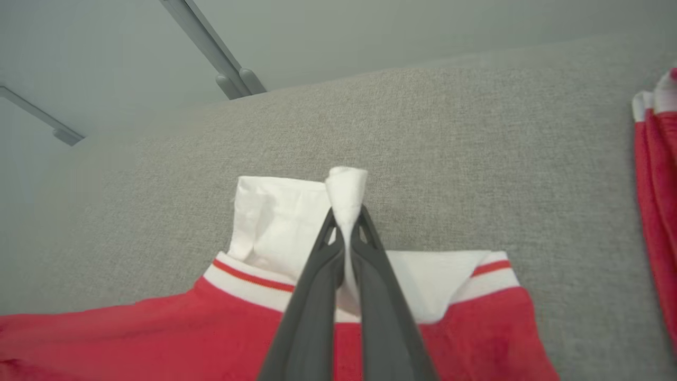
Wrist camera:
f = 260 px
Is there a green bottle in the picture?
No, there isn't.

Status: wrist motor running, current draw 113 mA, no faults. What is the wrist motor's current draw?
113 mA

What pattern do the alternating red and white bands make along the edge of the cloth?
Stripes

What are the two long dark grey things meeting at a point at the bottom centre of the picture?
Gripper fingers

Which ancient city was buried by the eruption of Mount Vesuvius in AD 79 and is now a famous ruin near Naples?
The city was Pompeii.

Along the viewing direction, how far away is the spot at pixel (466, 151)? Use mm.
about 167 millimeters

distance from camera to the grey rail near (211, 52)? Use mm.
about 595 millimeters

Quick one: depth of the spot at pixel (305, 161)? Use mm.
about 204 millimeters

